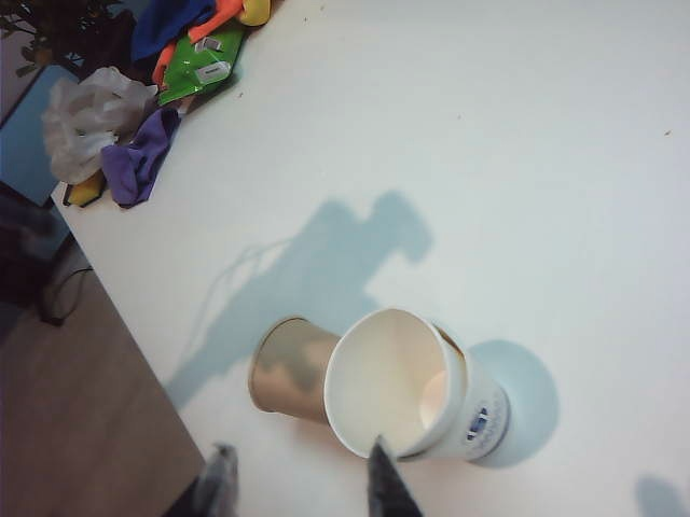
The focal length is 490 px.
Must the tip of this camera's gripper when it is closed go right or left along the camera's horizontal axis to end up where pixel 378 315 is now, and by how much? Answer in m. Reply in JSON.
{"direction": "right", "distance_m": 0.024}

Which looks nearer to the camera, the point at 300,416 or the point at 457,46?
the point at 300,416

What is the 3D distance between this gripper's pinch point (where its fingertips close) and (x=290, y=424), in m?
0.33

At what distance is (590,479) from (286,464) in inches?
8.92

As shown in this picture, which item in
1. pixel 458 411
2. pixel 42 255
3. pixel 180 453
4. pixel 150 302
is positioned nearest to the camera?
pixel 458 411

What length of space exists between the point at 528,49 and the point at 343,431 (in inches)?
13.76

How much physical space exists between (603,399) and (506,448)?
64mm

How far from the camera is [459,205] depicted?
39.5 cm

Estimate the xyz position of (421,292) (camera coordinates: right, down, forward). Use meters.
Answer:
(0.055, 0.028, 0.384)

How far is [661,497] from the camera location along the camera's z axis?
0.805 ft

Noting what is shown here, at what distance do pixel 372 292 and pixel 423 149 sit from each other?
0.14 meters

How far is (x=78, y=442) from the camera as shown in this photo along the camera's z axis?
1976mm

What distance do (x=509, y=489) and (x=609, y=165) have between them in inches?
8.61

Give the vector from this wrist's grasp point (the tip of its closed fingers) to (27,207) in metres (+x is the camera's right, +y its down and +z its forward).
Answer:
(-0.137, -0.060, 0.127)

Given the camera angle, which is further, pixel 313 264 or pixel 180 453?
pixel 180 453

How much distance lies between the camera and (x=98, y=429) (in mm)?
1933

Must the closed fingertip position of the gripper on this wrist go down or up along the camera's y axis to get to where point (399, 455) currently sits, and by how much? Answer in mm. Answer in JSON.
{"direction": "down", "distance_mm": 54}

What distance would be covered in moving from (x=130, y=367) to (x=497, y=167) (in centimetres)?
196.8

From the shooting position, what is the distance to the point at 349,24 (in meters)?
0.61

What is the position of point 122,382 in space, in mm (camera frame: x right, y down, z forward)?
(-921, 507, 1983)

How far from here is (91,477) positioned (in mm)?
1816

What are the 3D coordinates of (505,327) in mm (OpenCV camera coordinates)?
(104, 48, 331)

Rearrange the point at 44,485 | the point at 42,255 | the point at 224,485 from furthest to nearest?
1. the point at 42,255
2. the point at 44,485
3. the point at 224,485

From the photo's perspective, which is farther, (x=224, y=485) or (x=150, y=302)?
(x=150, y=302)

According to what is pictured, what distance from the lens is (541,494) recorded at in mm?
278

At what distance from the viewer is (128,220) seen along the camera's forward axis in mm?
785

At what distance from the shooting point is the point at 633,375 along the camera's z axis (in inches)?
10.82
